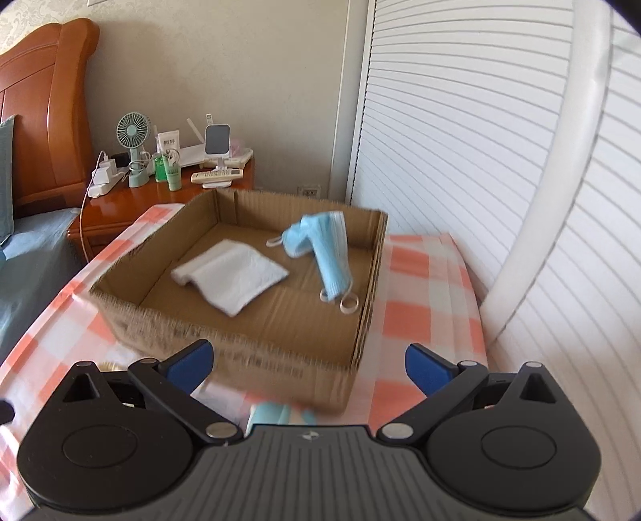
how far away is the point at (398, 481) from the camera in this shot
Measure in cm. Approx. 4.2 cm.
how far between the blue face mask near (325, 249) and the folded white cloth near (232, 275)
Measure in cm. Approx. 11.2 cm.
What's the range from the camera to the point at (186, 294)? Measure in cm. Approx. 31.8 cm.
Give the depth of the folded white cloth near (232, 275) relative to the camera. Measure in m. Approx. 0.336 m.
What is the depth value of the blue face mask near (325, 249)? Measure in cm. Approx. 30.6 cm.
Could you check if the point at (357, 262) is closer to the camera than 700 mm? Yes.
